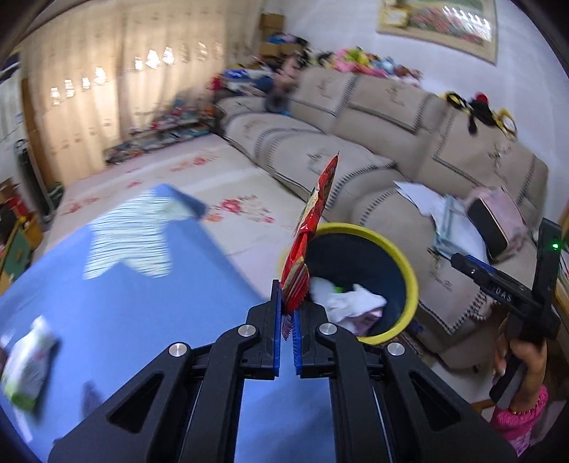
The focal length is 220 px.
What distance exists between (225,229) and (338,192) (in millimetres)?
583

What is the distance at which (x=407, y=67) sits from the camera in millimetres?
1074

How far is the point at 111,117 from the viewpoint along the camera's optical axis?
1.660m

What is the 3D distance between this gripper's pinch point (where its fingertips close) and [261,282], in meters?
0.764

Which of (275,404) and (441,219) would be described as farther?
(441,219)

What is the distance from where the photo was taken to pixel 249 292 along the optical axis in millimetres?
252

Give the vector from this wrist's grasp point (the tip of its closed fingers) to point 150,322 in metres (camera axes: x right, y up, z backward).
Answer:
(-0.153, -0.067, -0.076)

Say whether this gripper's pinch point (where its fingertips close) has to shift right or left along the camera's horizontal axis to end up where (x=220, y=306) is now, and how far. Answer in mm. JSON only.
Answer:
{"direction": "left", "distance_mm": 71}

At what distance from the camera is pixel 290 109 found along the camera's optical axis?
1851 millimetres

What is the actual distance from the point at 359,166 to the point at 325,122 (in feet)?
2.613

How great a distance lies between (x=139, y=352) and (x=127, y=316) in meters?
0.052

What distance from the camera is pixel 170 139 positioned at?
6.404 feet

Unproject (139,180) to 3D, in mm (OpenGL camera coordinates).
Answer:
(-1142, 435, -1449)

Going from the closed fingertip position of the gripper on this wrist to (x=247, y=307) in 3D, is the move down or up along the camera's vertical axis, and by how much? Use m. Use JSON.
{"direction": "down", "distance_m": 0.048}

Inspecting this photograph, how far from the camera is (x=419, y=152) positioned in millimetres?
1070

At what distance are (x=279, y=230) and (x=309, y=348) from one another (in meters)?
1.039

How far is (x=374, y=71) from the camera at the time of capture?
121.9 cm

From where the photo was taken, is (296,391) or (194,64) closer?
(296,391)

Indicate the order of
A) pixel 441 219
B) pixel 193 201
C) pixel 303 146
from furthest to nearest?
1. pixel 303 146
2. pixel 441 219
3. pixel 193 201

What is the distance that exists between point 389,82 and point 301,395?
173.5cm

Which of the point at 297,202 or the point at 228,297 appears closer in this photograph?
the point at 228,297

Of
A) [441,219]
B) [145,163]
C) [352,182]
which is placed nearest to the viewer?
[441,219]

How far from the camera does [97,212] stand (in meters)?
1.152

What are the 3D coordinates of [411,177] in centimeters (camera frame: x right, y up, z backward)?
(80.1, 35.5, -115.0)

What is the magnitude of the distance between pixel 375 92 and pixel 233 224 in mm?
1318

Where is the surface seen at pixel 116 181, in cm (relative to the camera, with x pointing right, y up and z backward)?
(-144.8, 47.1, -147.0)

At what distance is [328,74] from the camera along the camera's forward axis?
148.6 cm
